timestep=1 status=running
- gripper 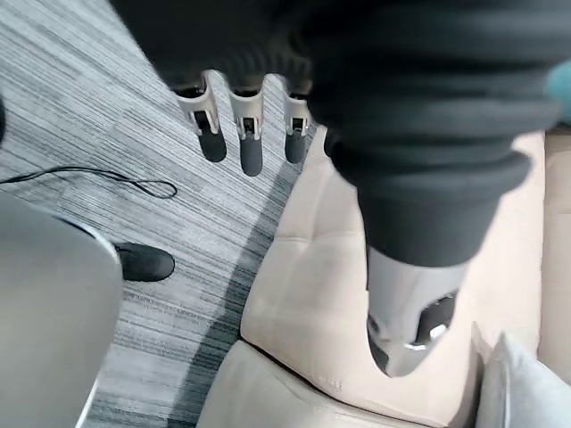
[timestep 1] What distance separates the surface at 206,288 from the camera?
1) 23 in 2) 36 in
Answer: 1
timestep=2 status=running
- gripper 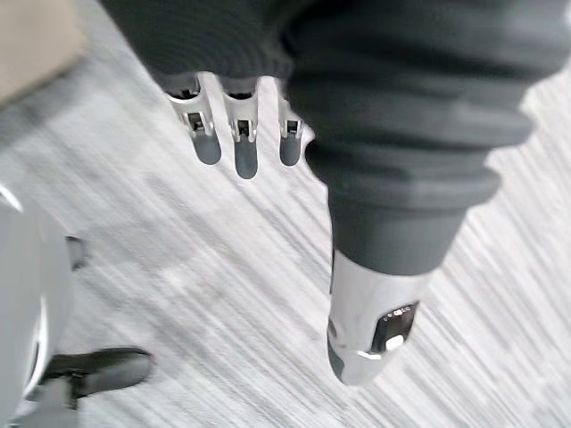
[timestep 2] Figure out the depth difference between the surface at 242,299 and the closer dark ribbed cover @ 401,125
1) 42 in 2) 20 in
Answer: 2
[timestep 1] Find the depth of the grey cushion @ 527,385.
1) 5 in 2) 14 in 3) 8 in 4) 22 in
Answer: 2
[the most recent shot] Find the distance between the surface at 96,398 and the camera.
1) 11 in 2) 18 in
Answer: 2
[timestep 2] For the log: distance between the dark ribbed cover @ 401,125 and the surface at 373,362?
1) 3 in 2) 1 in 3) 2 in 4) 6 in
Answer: 1
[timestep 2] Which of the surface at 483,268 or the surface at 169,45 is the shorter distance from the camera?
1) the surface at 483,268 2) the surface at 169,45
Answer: 2
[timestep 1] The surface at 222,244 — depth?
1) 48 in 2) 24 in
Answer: 2
